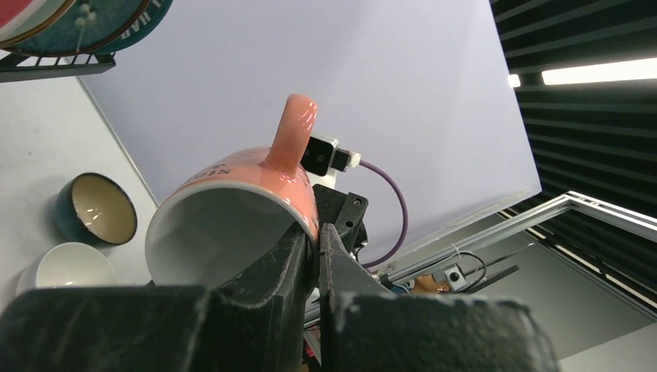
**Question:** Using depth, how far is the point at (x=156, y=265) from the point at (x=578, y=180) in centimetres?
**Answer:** 314.1 cm.

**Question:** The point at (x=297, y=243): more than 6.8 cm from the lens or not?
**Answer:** Yes.

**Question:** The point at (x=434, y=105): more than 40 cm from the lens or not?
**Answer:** Yes.

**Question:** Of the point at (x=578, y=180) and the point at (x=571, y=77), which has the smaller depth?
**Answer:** The point at (x=571, y=77).

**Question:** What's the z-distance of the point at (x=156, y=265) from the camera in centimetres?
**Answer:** 13.4 cm.

